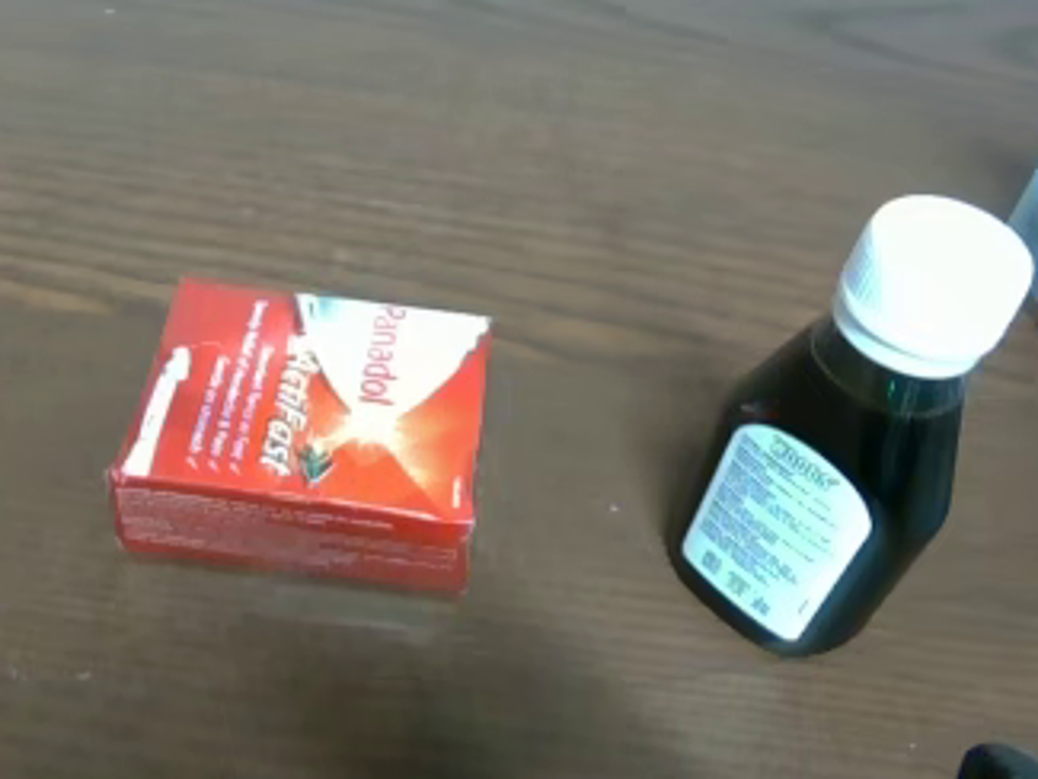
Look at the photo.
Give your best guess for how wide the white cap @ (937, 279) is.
3.0 cm.
